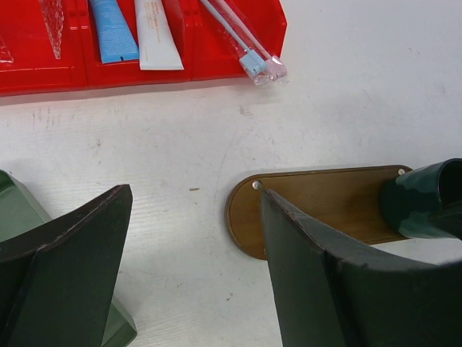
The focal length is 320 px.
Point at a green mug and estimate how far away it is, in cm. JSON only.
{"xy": [420, 202], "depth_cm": 35.6}
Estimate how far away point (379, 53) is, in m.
0.523
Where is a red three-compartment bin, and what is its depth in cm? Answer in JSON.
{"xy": [24, 38], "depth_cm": 37.1}
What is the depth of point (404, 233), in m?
0.396
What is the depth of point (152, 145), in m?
0.382
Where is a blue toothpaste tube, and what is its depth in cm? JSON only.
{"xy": [118, 46], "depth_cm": 35.4}
